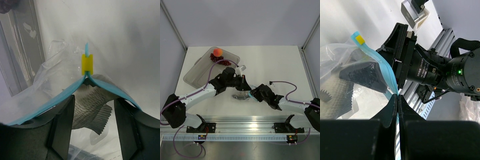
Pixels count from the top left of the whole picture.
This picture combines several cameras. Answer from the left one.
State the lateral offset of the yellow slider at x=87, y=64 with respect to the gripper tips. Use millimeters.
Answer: 8 millimeters to the left
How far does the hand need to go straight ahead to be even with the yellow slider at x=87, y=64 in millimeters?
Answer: 27 millimeters
